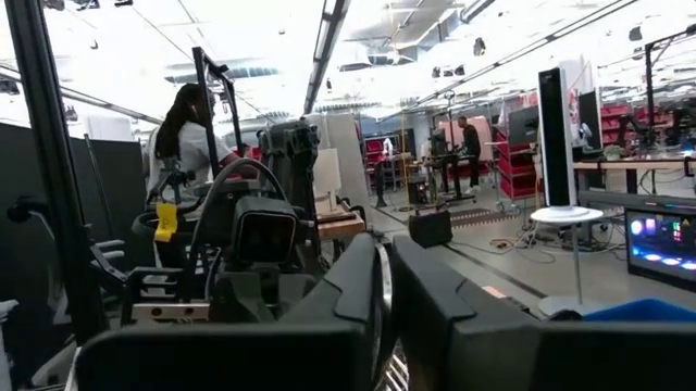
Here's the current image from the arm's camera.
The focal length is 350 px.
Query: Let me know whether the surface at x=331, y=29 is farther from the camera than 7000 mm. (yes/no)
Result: no
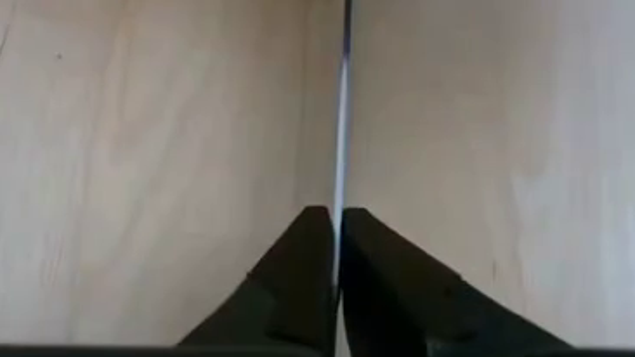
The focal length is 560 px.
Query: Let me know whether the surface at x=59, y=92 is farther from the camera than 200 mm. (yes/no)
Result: no
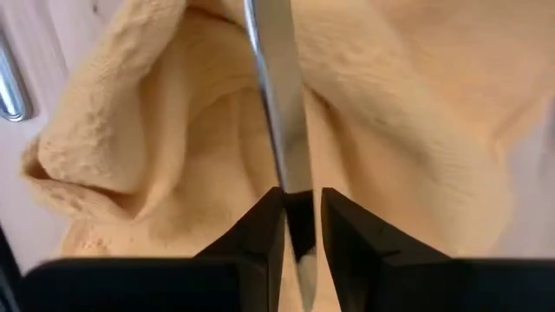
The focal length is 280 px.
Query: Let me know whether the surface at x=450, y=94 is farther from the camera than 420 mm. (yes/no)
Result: no
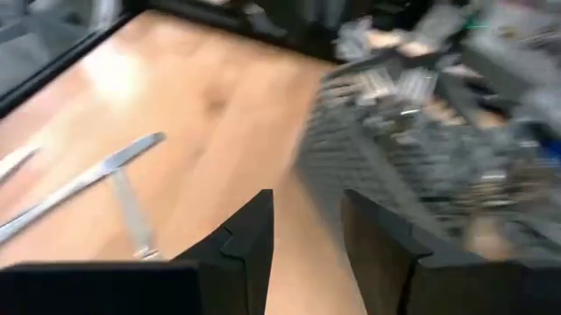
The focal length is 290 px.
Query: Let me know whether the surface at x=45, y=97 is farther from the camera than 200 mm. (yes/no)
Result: yes
